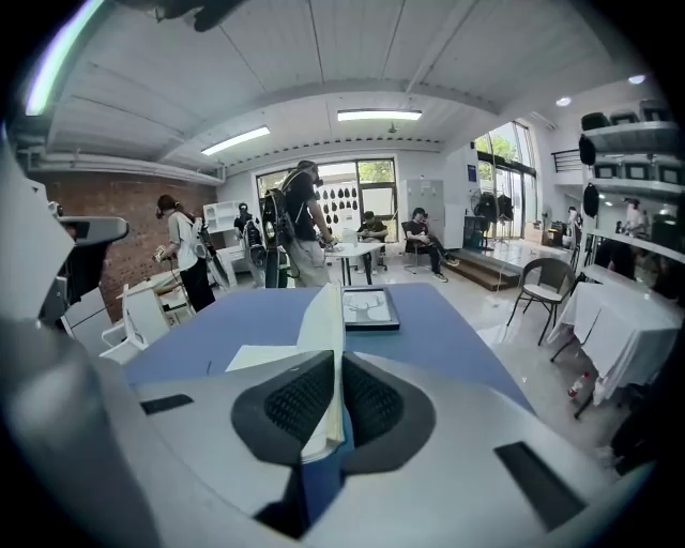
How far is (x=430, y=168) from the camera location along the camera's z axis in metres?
3.494

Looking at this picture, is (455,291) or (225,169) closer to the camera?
(455,291)

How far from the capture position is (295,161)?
3.581m

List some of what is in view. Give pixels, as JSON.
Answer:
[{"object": "notebook", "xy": [326, 317]}]

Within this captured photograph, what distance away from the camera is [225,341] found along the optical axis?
330 millimetres

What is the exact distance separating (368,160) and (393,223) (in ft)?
5.908

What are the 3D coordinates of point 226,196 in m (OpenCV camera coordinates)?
(-3.246, -2.144, 3.794)

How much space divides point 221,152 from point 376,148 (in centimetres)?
357.2

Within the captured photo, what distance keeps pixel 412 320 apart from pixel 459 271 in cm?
311.9

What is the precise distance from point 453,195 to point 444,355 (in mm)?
4955

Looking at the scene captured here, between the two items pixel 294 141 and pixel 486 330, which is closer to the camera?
pixel 486 330

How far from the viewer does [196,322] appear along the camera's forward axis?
1.353 ft

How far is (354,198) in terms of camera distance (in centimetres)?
401.8

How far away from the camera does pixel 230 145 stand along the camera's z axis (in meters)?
1.936

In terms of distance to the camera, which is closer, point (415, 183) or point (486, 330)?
point (486, 330)

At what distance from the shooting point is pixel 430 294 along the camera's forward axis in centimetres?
46.4

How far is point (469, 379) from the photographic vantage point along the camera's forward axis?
18.7cm

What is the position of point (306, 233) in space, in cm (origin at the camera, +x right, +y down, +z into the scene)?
(-26.8, -29.8, 123.3)
